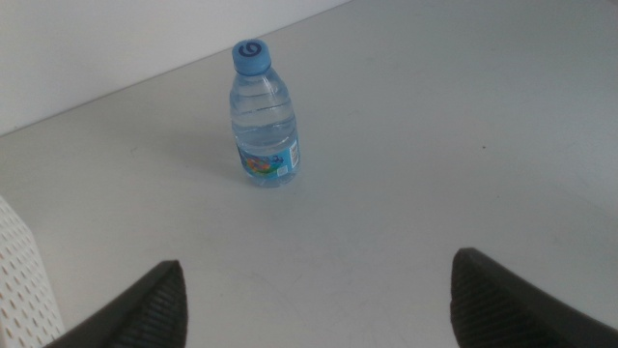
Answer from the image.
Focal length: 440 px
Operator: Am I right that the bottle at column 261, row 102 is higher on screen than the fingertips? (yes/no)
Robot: Yes.
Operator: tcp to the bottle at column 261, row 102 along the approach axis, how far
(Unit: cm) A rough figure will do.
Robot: 30 cm.
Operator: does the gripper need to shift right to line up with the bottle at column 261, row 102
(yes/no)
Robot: No.
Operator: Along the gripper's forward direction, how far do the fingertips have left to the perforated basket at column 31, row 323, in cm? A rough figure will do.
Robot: 18 cm.
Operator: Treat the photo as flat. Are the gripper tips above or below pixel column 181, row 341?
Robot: Above.
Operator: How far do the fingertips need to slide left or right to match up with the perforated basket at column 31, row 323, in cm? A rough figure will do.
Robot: Left by 22 cm.
